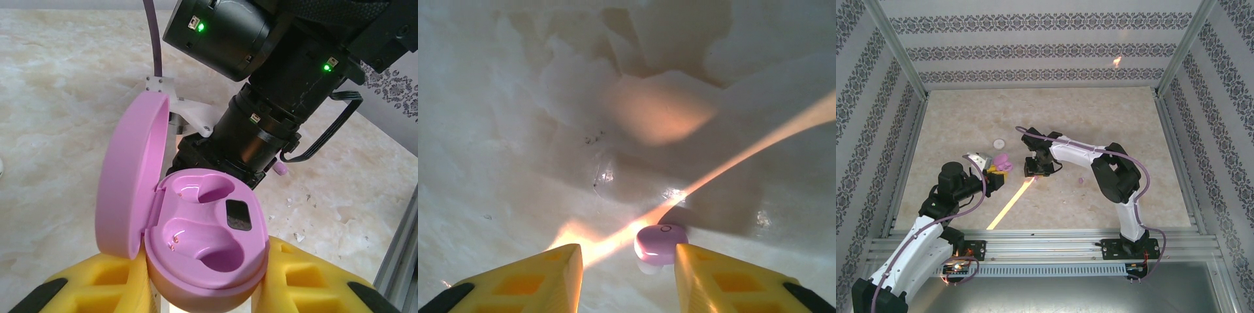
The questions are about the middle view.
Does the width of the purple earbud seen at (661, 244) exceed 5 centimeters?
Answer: Nope
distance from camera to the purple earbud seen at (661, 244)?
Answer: 9.8 centimeters, roughly.
